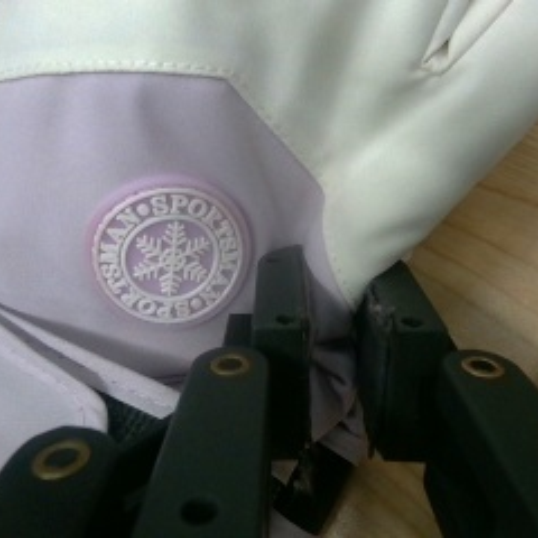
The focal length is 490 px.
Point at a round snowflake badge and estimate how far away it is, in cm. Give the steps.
Location: (171, 256)
Opposite edges: (92, 262), (242, 249)
Size in pixels = sqrt((242 - 92)^2 + (262 - 249)^2) = 151 px
True size: about 2.5 cm
Depth = focal length * true size / size in pixels = 490 * 2.5 / 151 = 8.1 cm
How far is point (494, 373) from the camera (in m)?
0.069
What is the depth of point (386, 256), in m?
0.091
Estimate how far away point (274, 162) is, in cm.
8.4
